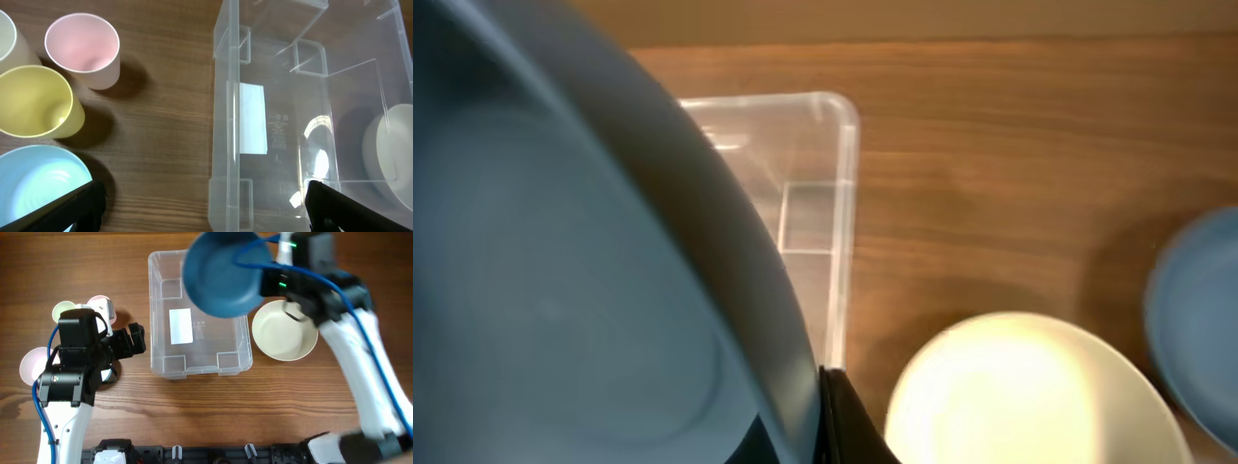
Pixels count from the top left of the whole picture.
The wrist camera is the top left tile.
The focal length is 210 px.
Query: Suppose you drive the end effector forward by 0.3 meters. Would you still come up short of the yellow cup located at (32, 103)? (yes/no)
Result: No.
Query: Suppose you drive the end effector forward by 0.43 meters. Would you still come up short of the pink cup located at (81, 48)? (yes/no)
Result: No.
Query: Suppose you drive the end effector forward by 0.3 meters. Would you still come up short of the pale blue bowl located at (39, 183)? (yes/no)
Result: No.
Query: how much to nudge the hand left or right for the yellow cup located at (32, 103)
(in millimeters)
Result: Something like 214 millimeters to the left.
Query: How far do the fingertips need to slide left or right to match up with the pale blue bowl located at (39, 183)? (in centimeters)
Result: Looks like 21.2 centimeters to the left.
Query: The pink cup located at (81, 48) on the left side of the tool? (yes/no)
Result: Yes.
